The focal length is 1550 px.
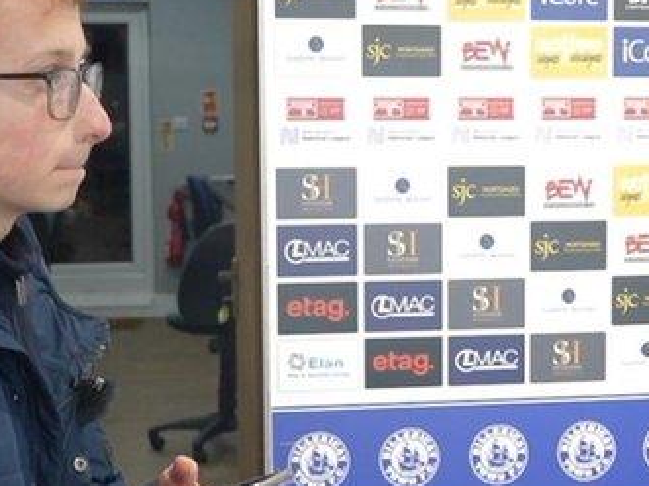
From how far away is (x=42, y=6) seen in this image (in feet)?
5.21

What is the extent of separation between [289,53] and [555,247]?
500 millimetres

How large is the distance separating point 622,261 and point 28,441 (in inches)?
45.9

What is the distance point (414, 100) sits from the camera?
92.2 inches

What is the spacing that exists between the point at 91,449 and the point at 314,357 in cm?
69

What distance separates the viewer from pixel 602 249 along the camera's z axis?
2376 mm

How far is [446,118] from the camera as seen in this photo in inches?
92.5

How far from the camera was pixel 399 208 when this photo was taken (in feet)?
7.72

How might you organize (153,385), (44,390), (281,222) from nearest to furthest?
1. (44,390)
2. (281,222)
3. (153,385)

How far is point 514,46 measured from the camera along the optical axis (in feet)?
7.71

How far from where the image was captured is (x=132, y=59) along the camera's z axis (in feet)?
42.4

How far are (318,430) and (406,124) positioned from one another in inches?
18.8

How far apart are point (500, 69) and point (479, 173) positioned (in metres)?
0.16

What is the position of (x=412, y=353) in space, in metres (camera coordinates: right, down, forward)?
(0.13, 0.17, 2.36)

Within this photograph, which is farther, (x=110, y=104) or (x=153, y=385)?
(x=110, y=104)

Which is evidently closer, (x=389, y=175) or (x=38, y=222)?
(x=389, y=175)

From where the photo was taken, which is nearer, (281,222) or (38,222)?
(281,222)

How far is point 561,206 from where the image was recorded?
7.76ft

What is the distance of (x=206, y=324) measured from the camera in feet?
22.4

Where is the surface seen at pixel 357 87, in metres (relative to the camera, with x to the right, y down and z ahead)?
(0.05, -0.23, 2.33)

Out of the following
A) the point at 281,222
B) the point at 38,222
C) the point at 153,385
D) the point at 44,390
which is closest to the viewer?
the point at 44,390

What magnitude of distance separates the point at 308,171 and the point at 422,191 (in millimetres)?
174

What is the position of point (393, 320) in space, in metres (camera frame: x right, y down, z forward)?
(0.10, 0.12, 2.35)
